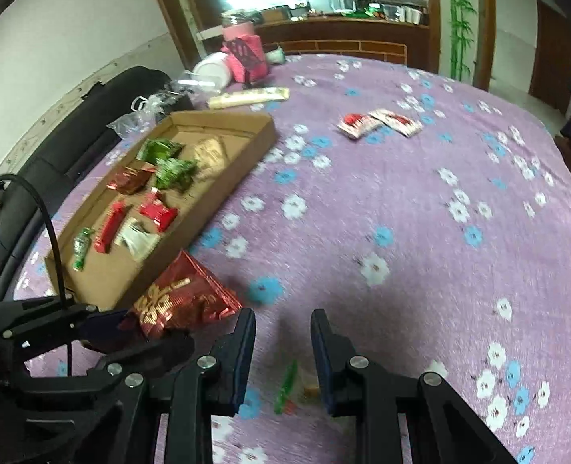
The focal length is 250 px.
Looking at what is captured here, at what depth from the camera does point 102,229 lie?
0.766 feet

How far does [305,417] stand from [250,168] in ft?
0.773

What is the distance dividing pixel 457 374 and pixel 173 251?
0.242 meters

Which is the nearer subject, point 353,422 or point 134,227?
point 353,422

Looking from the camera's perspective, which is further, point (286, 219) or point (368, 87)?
point (368, 87)

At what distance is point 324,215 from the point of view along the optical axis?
0.215m

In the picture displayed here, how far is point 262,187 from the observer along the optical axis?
0.816 feet

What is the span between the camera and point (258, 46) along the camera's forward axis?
1.371 feet

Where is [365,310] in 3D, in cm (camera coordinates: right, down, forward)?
(5.6, 5.4, 15.9)

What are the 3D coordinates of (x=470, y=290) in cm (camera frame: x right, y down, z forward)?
(14.4, 4.2, 14.8)

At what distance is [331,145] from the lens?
10.81 inches

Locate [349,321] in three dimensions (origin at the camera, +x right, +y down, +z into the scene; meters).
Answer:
(0.044, 0.061, 0.157)

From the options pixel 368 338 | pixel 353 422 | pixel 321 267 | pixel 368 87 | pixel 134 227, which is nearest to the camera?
pixel 353 422

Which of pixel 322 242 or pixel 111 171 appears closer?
pixel 322 242

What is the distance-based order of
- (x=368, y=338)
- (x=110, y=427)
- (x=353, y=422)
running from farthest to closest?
(x=368, y=338) → (x=353, y=422) → (x=110, y=427)

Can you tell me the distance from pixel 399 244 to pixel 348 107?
0.245 m

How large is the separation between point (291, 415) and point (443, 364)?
0.107 metres

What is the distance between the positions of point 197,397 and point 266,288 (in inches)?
5.03

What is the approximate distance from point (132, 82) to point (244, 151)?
137.7cm

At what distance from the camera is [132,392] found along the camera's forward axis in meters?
0.053

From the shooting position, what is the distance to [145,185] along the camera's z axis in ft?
0.941

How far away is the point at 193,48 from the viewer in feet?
4.068

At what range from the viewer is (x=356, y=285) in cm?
17.1
